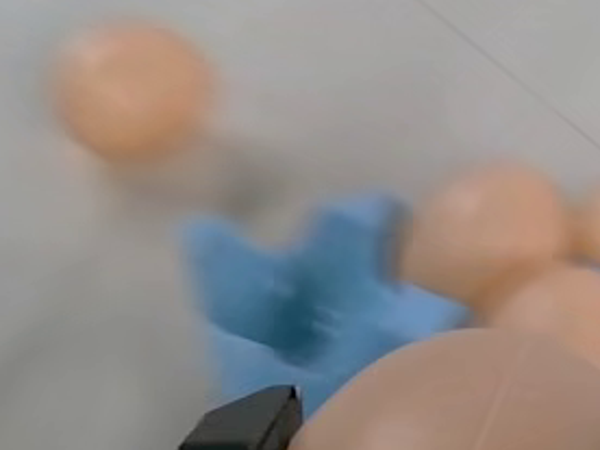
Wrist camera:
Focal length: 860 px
(1) Which is closer to the camera if you compare point [372, 259] and point [575, 377]? Reply in plain English.
Solution: Looking at point [372, 259] and point [575, 377], what sits nearer the lens is point [575, 377].
(2) At what distance from the camera does point [542, 207] appear? Use cm. Reply in plain English.
Solution: Point [542, 207] has a depth from the camera of 20.5 cm.
(3) Estimate the distance that separates point [311, 275] and point [542, 207]. Use cm. Reply in plain English.
Solution: Point [542, 207] lies at a distance from point [311, 275] of about 5.9 cm.
(4) Camera-to-point [257, 214] range? Use cm. Reply in plain English.
Solution: The camera is separated from point [257, 214] by 27.4 cm.
